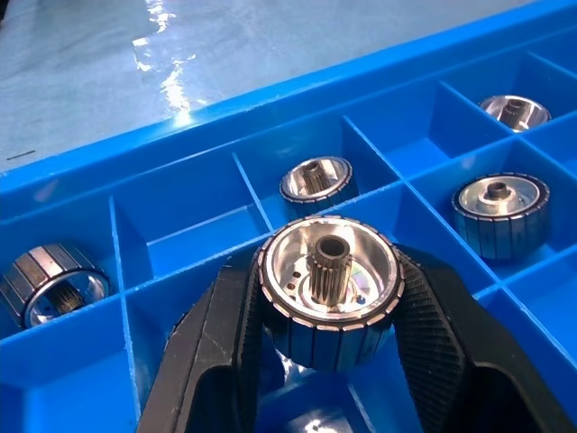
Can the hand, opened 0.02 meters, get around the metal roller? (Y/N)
N.

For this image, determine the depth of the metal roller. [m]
0.078 meters.

